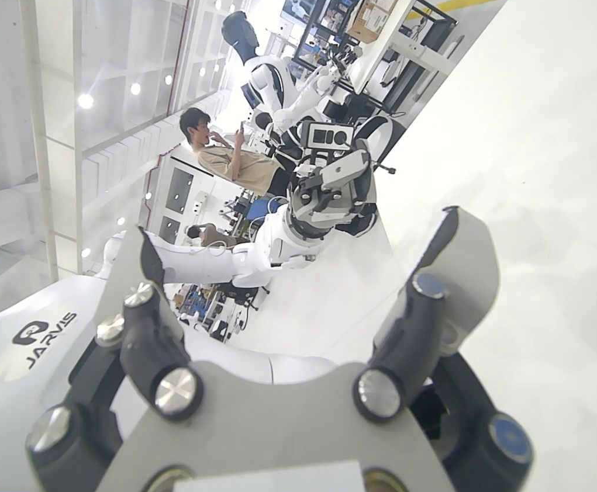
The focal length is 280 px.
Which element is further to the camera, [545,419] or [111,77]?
[111,77]

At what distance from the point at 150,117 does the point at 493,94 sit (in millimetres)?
5910

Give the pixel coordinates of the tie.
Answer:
(385, 170)

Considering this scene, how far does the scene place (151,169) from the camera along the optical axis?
5.144 m

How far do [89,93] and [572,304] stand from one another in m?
5.010

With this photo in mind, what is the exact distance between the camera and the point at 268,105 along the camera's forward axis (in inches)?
58.18

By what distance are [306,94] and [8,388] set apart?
152.2 centimetres

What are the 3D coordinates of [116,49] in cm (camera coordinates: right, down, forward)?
(-266.1, -288.3, 336.6)

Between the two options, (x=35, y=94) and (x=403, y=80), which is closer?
(x=403, y=80)

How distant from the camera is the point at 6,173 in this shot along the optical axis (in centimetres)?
296.0

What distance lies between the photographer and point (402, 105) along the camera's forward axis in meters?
2.163

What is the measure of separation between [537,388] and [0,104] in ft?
14.380

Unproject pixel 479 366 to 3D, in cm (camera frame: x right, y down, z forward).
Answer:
(17.1, 11.1, 27.3)

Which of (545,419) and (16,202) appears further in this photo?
(16,202)

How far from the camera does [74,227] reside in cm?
389.3

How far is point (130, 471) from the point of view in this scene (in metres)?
0.052

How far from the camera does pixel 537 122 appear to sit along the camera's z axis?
29.9 centimetres

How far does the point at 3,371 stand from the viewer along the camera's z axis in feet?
0.995
